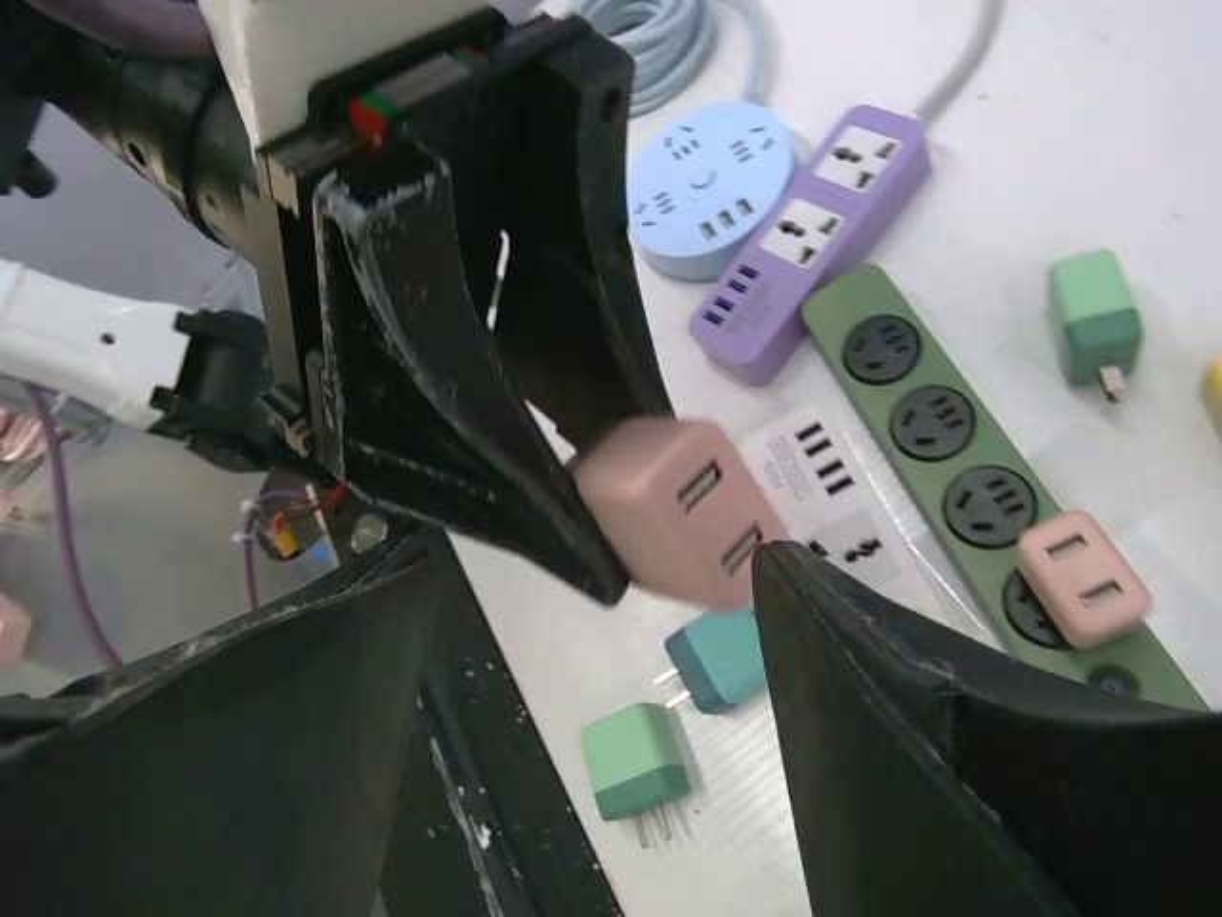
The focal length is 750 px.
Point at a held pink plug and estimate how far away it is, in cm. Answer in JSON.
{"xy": [673, 505], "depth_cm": 15.7}
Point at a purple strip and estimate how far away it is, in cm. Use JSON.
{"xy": [821, 218], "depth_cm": 39.5}
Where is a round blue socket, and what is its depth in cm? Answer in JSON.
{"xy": [711, 172], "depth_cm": 44.1}
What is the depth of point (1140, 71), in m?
0.37
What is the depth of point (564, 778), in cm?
39.6
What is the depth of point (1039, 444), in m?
0.34
